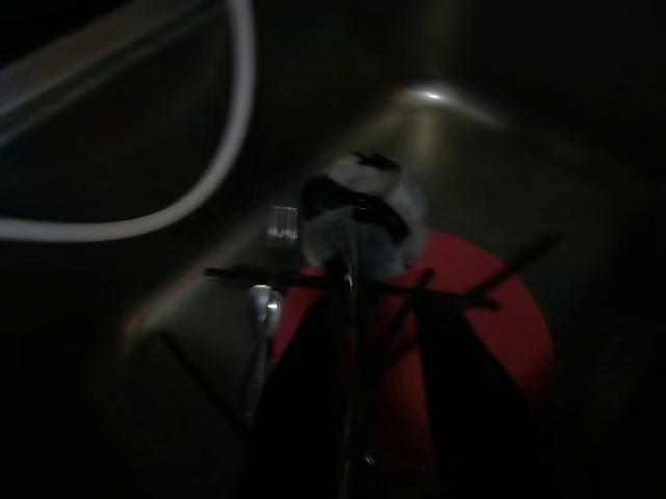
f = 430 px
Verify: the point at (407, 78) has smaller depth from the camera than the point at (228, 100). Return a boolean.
False
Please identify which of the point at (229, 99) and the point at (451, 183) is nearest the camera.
The point at (229, 99).
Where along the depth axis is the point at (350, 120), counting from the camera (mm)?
409 mm.
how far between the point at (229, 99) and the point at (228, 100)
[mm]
1 mm.
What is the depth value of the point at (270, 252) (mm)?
371 mm.
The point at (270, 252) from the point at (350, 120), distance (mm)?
152 mm.
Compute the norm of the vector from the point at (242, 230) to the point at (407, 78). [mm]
224 mm.
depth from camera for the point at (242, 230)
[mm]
370 mm.
